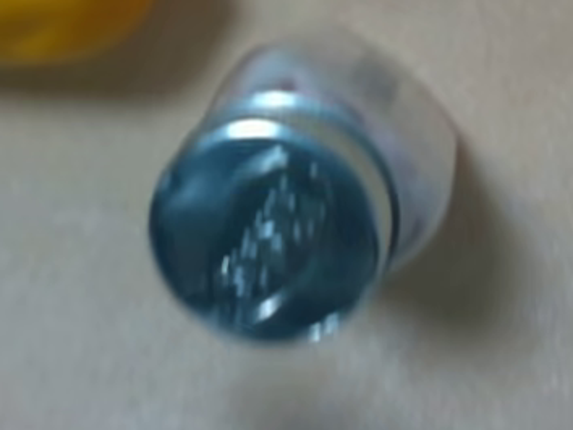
[request] How far back from the lens is the cap at (266, 228) (cm)? No need to be exact.
[reply] 12
[request] How far is point (86, 277) from where the picture was taken (cm)? No need to be exact.
[reply] 22
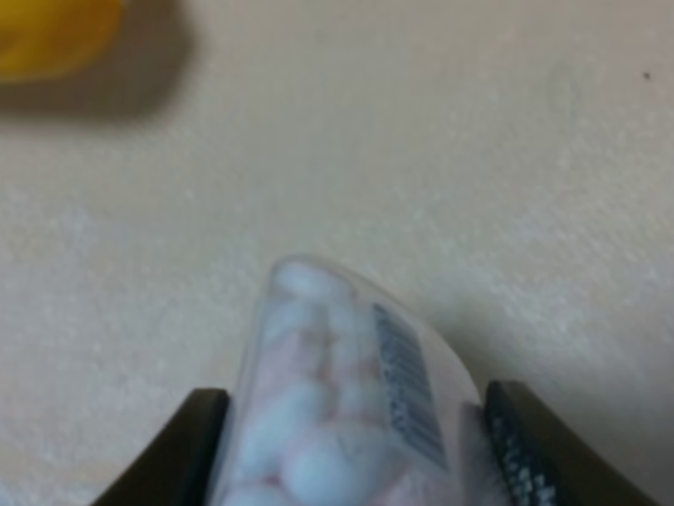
[request] How far back from the lens is the mango at (19, 6) (cm)? No need to be exact.
[reply] 14
[request] How far is point (150, 87) from where the picture was taken (cm)? No need to be exact.
[reply] 19
